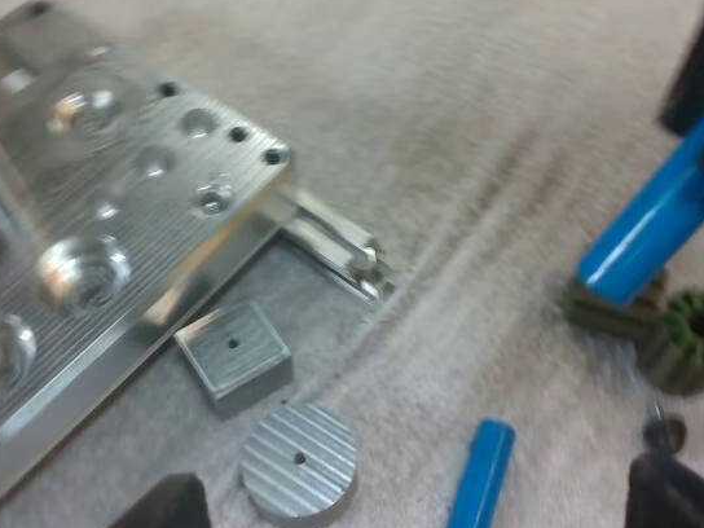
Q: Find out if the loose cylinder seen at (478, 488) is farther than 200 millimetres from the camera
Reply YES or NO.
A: YES
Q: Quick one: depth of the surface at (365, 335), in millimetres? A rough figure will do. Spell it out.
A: Three hundred ninety-seven millimetres
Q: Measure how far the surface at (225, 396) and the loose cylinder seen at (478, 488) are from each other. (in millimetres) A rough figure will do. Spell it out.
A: One hundred nineteen millimetres
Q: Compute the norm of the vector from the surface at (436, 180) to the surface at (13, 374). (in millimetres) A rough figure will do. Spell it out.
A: Two hundred thirty-nine millimetres
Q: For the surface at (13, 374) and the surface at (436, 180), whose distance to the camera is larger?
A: The surface at (436, 180)
